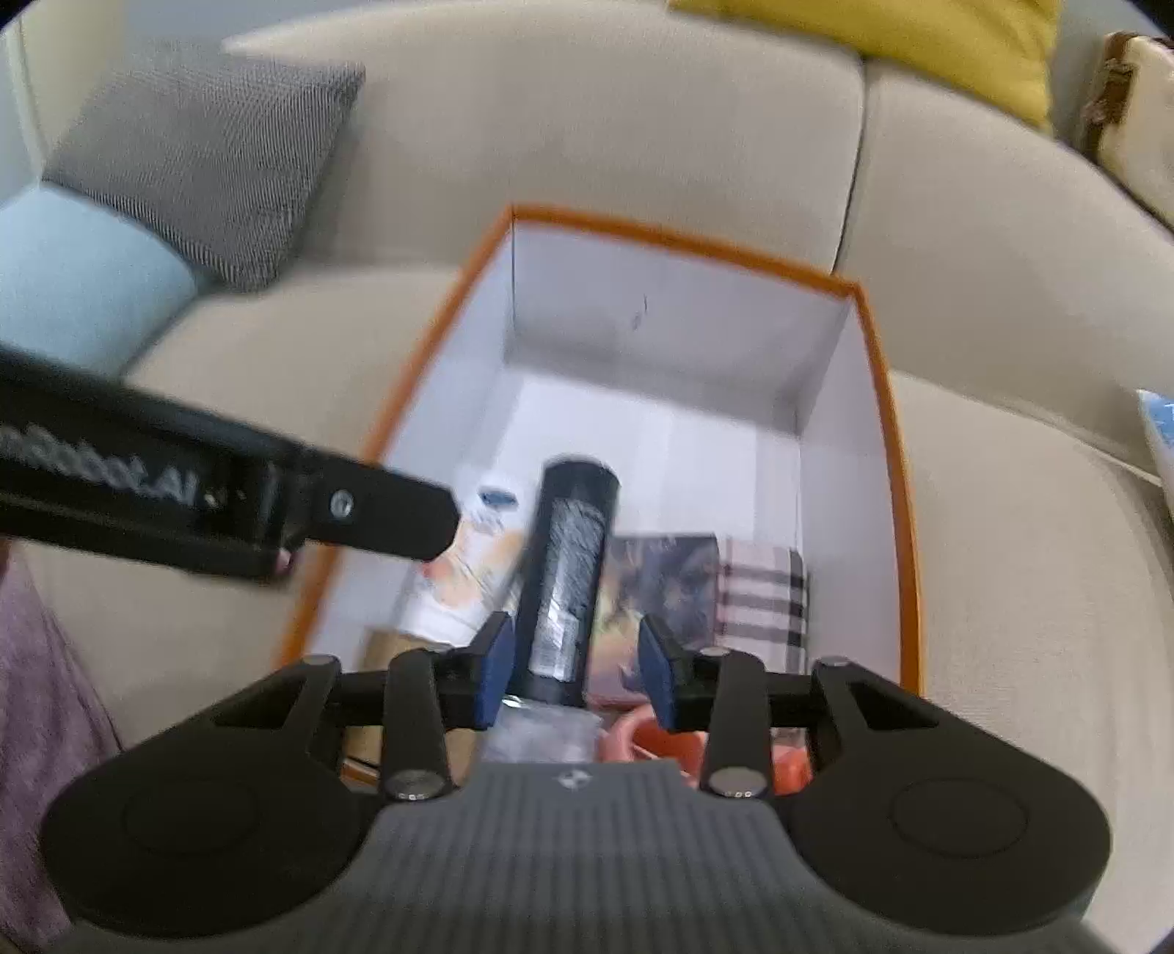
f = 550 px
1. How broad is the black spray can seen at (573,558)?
My estimate is 3.9 cm.
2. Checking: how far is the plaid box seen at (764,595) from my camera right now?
About 27.8 cm from the camera.
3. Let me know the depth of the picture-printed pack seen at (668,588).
Around 26.2 cm.
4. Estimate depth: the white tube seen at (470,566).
I'd estimate 28.5 cm.
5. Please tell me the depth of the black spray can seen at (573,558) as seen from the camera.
26.9 cm from the camera.
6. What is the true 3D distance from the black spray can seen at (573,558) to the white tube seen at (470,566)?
That's roughly 5.7 cm.
